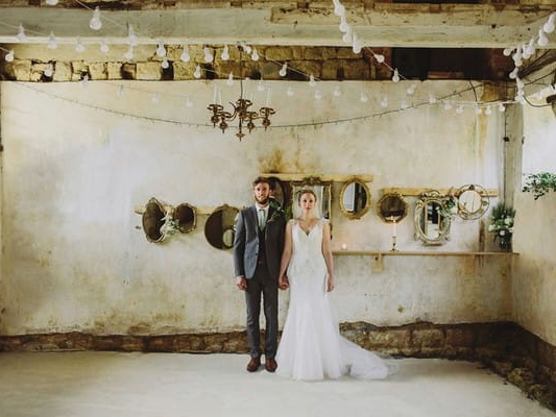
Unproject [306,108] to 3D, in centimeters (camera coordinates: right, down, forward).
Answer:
(31, -110, 525)

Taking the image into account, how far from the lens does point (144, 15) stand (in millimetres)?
3511

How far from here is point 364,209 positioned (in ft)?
17.0

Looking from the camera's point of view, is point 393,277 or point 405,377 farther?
point 393,277

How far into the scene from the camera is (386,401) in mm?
3839

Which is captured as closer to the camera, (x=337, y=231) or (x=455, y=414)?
(x=455, y=414)

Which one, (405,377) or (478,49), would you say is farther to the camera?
(478,49)

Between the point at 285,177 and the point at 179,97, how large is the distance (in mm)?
1473

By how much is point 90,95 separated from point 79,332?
8.60 ft

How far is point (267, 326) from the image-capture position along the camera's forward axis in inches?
180

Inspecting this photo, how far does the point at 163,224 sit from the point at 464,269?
3368 millimetres

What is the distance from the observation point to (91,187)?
5.29m

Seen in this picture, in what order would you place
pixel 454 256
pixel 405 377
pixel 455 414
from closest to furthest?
pixel 455 414 < pixel 405 377 < pixel 454 256

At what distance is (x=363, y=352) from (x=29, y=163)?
409cm

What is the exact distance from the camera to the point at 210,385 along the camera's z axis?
4240 millimetres

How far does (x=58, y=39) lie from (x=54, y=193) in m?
2.27

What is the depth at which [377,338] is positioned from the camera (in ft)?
17.1

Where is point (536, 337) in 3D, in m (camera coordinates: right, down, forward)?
(2.55, 1.27, 4.65)

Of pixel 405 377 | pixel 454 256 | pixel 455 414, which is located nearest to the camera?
pixel 455 414

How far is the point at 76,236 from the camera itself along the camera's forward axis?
17.4 feet

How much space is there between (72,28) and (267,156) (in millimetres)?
2361

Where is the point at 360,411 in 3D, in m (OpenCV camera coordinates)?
(0.64, 1.57, 3.66)

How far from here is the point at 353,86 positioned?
5250 mm
